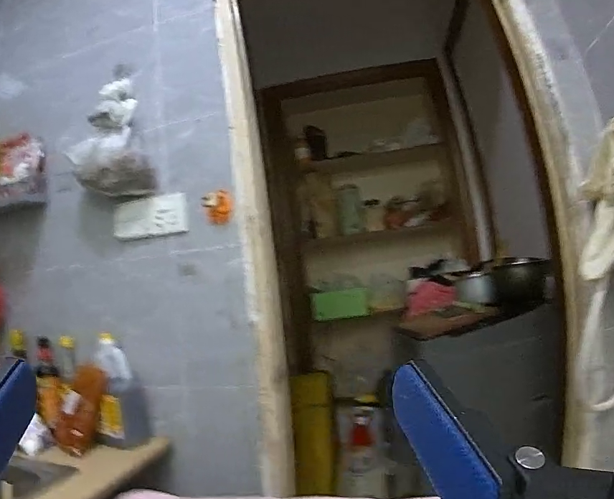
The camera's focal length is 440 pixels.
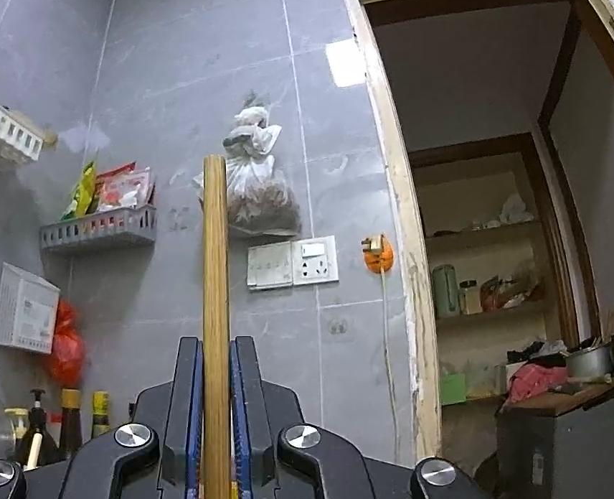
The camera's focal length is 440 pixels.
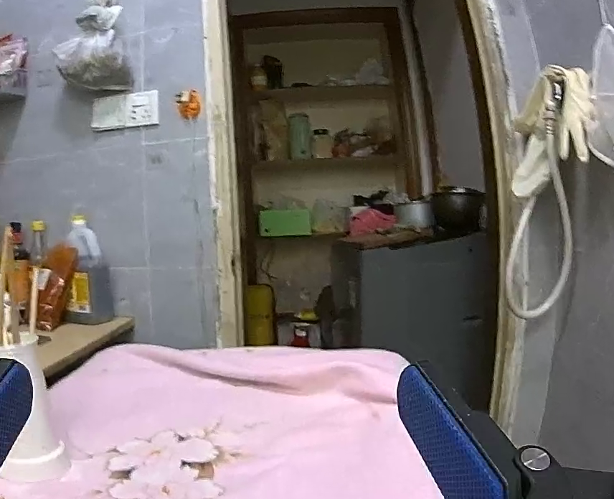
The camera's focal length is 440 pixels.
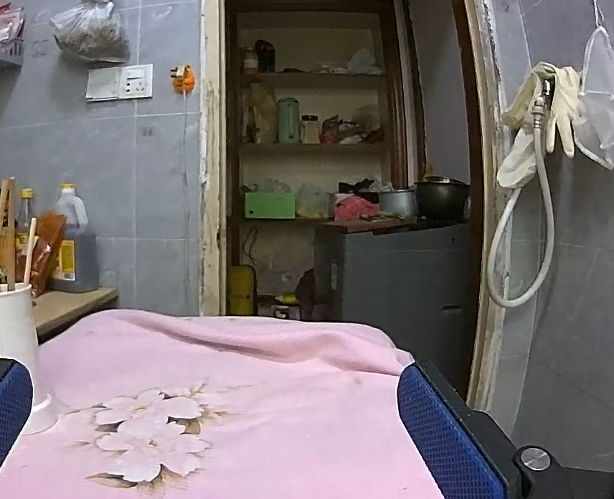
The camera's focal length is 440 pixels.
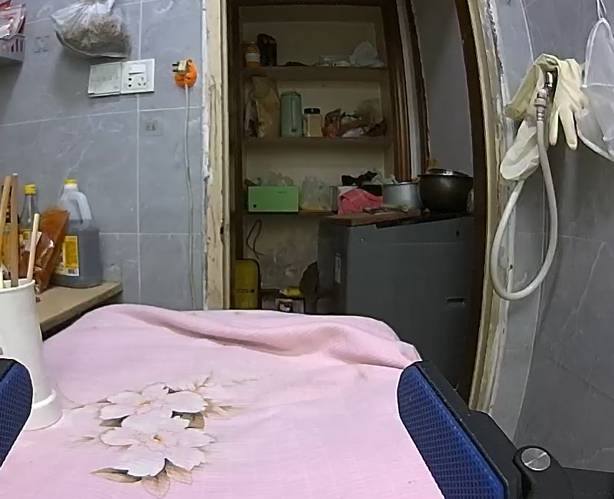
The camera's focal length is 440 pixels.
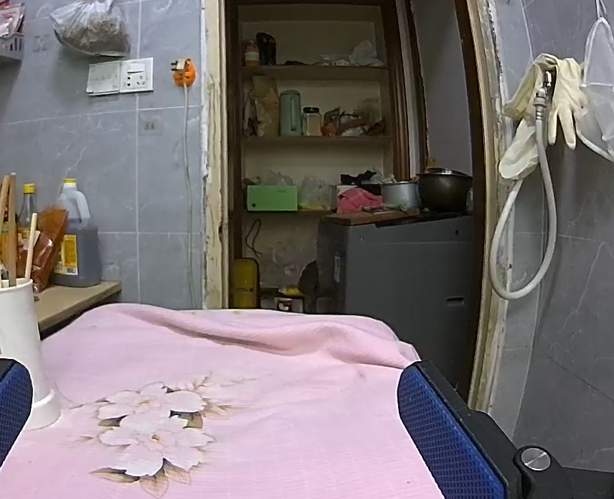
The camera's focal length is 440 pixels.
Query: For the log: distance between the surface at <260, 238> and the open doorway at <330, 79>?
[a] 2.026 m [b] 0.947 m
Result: b
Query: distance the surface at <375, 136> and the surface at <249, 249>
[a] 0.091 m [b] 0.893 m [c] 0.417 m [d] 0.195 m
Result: b
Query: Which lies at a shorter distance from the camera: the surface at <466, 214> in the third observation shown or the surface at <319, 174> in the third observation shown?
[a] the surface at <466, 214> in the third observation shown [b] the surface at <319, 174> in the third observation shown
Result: a
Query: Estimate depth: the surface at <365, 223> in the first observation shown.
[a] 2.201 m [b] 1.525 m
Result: a
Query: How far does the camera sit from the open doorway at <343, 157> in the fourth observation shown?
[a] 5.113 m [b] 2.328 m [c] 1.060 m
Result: b
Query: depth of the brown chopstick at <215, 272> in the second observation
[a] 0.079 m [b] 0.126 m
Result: b
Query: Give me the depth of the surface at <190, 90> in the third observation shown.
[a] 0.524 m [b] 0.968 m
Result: b
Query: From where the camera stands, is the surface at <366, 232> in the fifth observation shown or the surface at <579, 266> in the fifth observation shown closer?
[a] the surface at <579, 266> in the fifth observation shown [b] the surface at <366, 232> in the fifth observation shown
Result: a
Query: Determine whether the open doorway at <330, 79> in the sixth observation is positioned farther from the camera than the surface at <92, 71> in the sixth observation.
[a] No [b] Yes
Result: b
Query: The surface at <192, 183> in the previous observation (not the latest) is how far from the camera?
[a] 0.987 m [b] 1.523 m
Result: a
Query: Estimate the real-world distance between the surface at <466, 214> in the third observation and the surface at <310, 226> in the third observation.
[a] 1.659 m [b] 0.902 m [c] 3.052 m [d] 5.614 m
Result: b
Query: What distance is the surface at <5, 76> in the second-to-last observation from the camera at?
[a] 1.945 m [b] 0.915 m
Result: b
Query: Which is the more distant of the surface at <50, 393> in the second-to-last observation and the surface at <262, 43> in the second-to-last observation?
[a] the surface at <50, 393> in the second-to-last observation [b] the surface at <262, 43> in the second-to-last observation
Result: b
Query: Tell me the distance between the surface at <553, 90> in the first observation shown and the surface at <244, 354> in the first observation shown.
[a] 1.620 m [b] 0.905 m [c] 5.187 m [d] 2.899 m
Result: b
